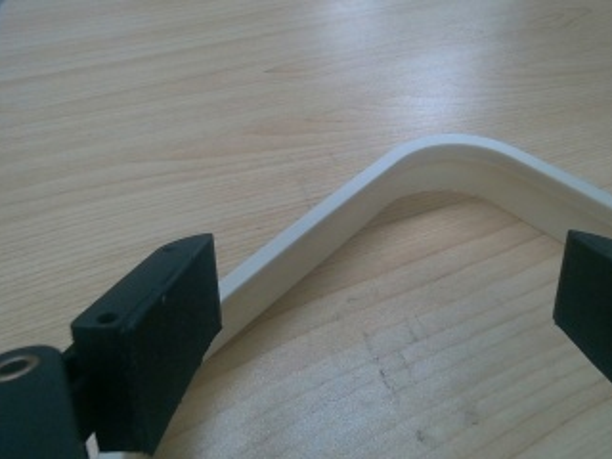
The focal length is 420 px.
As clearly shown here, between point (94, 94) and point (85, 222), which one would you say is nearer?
point (85, 222)

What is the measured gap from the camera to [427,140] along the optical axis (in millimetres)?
163

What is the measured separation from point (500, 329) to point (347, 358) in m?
0.057

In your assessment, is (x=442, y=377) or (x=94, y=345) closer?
(x=94, y=345)

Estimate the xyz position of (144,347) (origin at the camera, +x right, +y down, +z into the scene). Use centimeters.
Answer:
(-2.6, 1.9, 6.8)

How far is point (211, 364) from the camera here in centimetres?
14.7

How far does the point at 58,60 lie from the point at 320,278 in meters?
0.235

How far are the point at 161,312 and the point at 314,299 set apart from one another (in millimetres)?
91

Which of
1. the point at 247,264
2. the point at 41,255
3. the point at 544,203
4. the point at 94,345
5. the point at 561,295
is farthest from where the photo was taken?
the point at 41,255

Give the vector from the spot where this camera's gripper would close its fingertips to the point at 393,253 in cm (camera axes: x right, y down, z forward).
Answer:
(1.6, 0.3, 5.8)

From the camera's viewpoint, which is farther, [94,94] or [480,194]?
[94,94]

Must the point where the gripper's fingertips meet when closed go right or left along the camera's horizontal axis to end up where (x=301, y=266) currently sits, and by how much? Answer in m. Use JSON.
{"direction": "left", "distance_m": 0.021}

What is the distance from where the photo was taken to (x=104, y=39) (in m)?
0.292

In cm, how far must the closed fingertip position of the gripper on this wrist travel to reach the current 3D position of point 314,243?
4.9

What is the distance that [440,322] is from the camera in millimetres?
150

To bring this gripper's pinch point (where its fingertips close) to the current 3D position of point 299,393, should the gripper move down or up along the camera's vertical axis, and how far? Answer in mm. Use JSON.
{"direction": "down", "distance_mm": 47}

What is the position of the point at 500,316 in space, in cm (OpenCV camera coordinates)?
(7.3, 3.3, 14.9)

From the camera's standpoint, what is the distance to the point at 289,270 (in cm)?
15.5

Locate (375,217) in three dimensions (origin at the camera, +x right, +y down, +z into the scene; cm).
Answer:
(3.1, -0.5, 18.3)

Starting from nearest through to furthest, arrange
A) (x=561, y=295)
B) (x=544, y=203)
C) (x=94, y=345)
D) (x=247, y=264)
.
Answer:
(x=94, y=345)
(x=561, y=295)
(x=247, y=264)
(x=544, y=203)

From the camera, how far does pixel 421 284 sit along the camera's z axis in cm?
16.1

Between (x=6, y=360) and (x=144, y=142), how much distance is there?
0.573ft

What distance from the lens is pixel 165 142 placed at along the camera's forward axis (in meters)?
0.222

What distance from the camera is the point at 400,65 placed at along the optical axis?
0.258 m

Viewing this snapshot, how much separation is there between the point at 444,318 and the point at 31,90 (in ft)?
0.861

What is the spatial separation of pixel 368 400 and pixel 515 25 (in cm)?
28.4

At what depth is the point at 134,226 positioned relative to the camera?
0.188m
